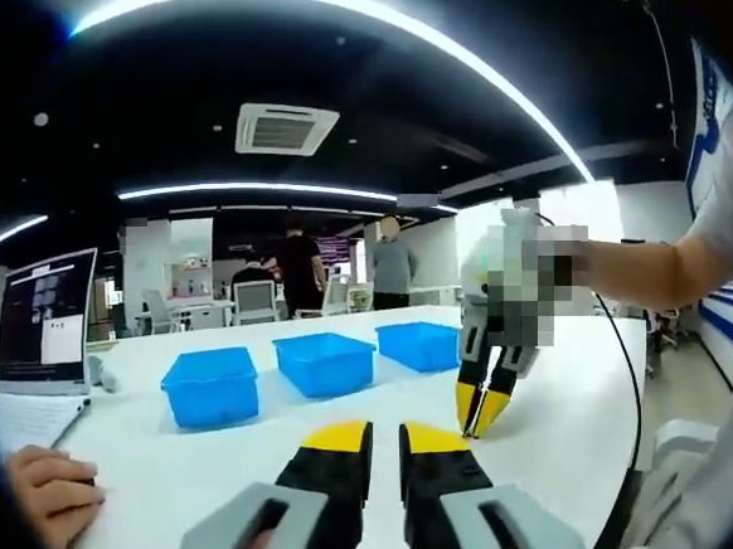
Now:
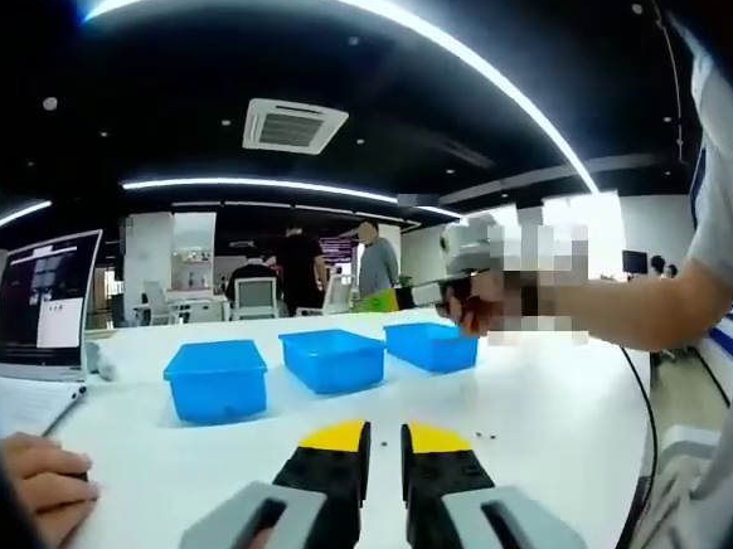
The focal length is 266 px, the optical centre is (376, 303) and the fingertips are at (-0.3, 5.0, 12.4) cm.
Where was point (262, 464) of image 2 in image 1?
[260, 466]
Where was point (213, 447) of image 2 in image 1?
[209, 451]
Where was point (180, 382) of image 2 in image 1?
[177, 391]
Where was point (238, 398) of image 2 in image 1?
[232, 404]
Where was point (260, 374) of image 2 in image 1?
[251, 381]
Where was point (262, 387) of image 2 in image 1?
[254, 393]
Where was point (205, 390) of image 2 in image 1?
[201, 398]
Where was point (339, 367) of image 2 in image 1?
[330, 370]
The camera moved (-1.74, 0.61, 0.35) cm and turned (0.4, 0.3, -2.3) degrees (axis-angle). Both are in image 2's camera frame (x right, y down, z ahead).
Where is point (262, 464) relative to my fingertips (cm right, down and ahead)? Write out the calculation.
Match in image 1: (260, 466)
Lens distortion: too large to triangulate
Depth ≈ 16.9 cm
Right of the camera ≈ -9.1 cm
Down from the camera ≈ 12.7 cm
Offset = (right, down, depth) - fingertips = (-9.1, 12.7, 16.9) - (-0.3, 5.0, 12.4) = (-8.8, 7.7, 4.5) cm
Is that point where the fingertips would close? no
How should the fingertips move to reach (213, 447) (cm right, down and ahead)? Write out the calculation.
Match in image 1: (209, 451)
Lens distortion: too large to triangulate
Depth ≈ 17.7 cm
Right of the camera ≈ -14.5 cm
Down from the camera ≈ 12.7 cm
Offset = (right, down, depth) - fingertips = (-14.5, 12.7, 17.7) - (-0.3, 5.0, 12.4) = (-14.2, 7.7, 5.3) cm
Is that point where the fingertips would close? no
